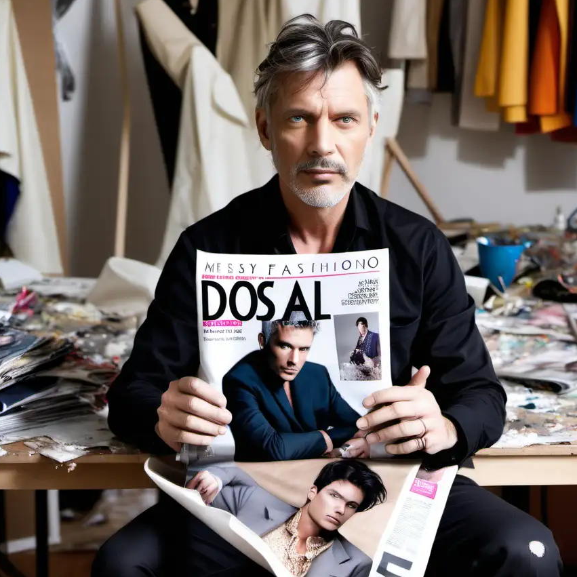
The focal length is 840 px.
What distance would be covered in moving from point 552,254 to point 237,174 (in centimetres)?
94

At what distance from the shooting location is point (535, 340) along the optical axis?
1.57 meters

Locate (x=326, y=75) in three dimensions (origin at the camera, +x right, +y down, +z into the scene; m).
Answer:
(0.05, -0.29, 1.13)

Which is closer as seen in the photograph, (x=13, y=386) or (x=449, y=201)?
(x=13, y=386)

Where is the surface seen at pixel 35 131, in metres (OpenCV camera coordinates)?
(-0.80, -0.50, 2.66)

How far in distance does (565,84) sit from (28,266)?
182cm

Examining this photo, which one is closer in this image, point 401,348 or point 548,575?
point 548,575

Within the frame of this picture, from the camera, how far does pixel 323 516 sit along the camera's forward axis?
0.99 metres

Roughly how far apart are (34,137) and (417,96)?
1353 mm

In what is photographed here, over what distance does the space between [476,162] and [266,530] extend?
2.66 metres

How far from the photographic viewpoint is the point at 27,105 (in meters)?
2.62

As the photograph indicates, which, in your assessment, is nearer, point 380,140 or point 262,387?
point 262,387

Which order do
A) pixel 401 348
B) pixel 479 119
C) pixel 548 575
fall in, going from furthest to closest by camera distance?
pixel 479 119 > pixel 401 348 > pixel 548 575

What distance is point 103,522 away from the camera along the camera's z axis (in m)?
2.26

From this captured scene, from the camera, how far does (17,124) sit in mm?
2604

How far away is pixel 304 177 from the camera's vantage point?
1.15 m

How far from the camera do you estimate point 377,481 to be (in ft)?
3.36

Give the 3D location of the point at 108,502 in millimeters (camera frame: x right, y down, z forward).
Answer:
(-508, 604, 2358)

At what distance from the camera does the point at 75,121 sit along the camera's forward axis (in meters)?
3.23

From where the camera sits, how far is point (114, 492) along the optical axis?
7.94ft

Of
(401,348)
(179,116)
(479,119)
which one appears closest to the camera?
(401,348)

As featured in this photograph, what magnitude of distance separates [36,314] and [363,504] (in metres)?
1.03

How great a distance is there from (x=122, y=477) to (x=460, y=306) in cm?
53
